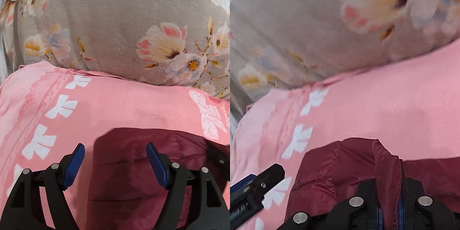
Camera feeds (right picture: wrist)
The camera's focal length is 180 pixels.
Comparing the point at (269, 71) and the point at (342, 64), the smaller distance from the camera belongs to the point at (342, 64).
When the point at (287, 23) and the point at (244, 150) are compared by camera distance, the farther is the point at (244, 150).
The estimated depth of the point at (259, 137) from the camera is 574 millimetres.
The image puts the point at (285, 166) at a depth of 465 millimetres.
